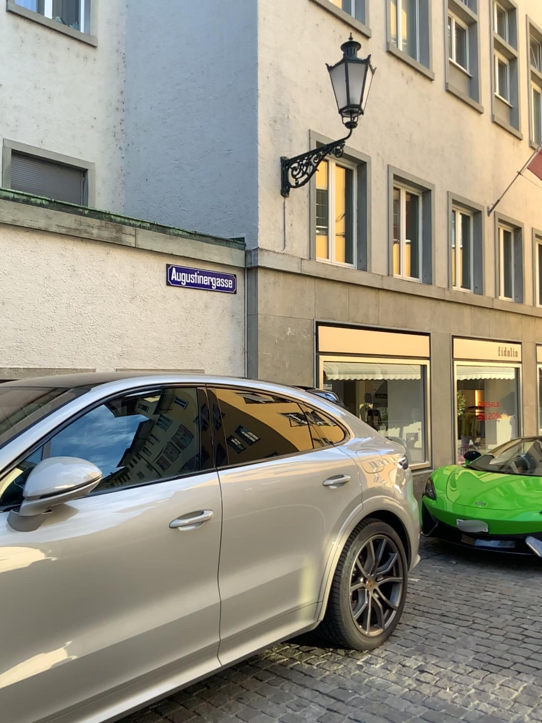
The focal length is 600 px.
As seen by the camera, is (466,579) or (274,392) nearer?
(274,392)

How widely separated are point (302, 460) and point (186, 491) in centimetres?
83

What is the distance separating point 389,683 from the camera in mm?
3031

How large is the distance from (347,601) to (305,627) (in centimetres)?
30

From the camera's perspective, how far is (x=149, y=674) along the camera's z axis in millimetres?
2443

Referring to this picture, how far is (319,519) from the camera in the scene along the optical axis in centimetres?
325

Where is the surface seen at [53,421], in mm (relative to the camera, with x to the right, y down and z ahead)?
(-860, 267, 2387)

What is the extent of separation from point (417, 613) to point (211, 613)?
190cm

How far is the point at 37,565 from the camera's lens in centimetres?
210

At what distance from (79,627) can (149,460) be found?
3.18 ft

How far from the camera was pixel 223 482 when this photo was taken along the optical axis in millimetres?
2793

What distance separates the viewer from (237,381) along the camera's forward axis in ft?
10.5

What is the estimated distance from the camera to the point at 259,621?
294 cm

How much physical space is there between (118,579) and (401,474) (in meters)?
2.18

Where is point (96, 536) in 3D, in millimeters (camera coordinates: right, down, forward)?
(-658, 692, 2271)

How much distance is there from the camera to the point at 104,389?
105 inches

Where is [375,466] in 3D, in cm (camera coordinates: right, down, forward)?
(64, 69, 366)

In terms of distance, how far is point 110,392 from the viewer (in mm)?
2674

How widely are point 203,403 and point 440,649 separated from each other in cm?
199
